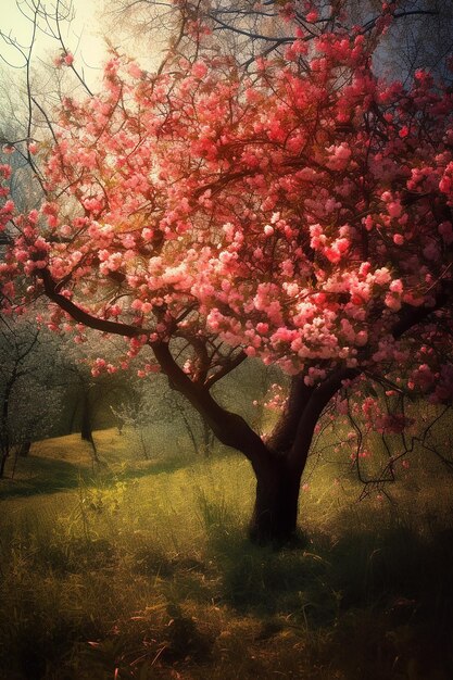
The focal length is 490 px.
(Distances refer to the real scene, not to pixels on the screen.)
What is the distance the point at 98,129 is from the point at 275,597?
20.4 ft

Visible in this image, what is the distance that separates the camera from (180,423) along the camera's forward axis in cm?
2209

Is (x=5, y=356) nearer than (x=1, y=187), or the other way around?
(x=1, y=187)

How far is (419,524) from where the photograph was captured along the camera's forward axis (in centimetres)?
666

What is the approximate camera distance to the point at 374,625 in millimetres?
4199

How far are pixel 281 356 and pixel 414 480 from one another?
228 inches

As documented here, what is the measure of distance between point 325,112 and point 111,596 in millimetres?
6028

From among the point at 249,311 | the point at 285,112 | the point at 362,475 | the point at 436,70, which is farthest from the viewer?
the point at 362,475

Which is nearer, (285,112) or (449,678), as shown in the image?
(449,678)

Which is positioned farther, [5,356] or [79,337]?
[5,356]

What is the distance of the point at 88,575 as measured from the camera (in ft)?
18.2

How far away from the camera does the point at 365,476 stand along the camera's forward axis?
33.1 ft

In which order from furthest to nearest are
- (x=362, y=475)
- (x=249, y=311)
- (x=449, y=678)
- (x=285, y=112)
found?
1. (x=362, y=475)
2. (x=285, y=112)
3. (x=249, y=311)
4. (x=449, y=678)

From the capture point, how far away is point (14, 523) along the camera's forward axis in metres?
7.64

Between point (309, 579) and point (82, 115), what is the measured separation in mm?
6575

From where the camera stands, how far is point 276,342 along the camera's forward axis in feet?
14.0

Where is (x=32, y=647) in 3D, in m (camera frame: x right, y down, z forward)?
(-1.74, 2.76, 4.38)

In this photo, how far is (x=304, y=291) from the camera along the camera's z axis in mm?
4523

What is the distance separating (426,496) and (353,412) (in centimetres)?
444

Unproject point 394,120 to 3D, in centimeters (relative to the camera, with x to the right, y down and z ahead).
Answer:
(236, -309, 686)

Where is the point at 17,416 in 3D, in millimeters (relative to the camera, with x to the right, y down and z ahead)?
(-8176, 3002, 19172)

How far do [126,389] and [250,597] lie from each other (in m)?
29.3

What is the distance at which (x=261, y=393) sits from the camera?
19.0 meters
